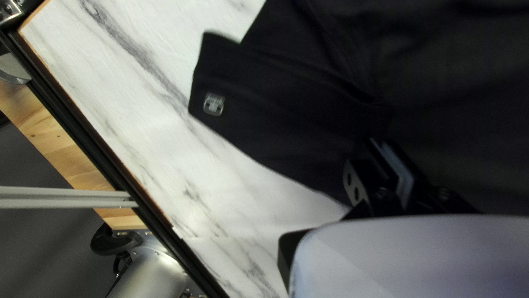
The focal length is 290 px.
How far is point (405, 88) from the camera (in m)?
0.182
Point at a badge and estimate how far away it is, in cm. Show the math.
Position in the image: (214, 104)
Edges: (204, 101), (223, 107)
Apparent span = sqrt((223 - 204)^2 + (107 - 101)^2) = 20 px
Actual span: about 1.8 cm
Distance = focal length * actual span / apparent span = 290 * 1.8 / 20 = 26.1 cm
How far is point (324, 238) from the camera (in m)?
0.075
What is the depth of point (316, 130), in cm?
21.9
